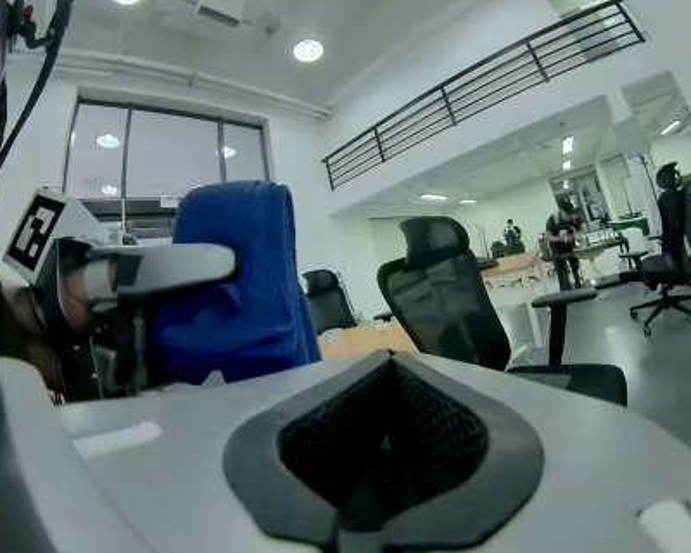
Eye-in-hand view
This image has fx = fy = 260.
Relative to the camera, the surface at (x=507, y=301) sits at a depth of 12.2 ft.
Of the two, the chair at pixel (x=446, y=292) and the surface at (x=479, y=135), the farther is the surface at (x=479, y=135).
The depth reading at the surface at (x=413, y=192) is 17.2 ft.
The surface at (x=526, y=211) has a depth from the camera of 19.2 ft.
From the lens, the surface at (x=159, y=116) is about 12.2 ft away.
